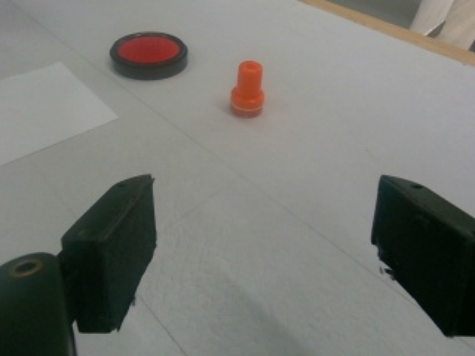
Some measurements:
1. For a two-finger grasp, how wide is the orange cap? (in mm) A rough figure will do. Tell me briefly.
roughly 21 mm
2. What's the biggest dimension of the orange cap? (in mm) A rough figure will do. Tell me briefly.
40 mm.
